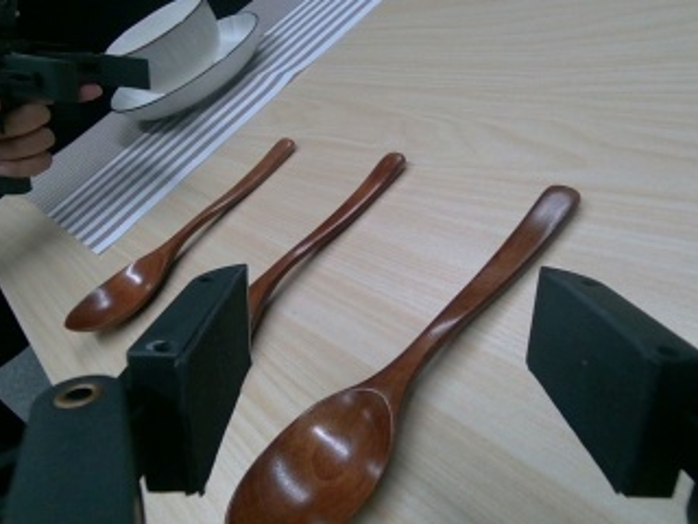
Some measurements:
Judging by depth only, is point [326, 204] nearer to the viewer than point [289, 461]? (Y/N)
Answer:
N
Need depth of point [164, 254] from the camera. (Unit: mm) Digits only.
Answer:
291
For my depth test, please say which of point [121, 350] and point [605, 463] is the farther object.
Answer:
point [121, 350]
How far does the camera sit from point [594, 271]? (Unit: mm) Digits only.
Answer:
178
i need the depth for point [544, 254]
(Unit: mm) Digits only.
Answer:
192
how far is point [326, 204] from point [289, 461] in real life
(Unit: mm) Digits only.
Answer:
152
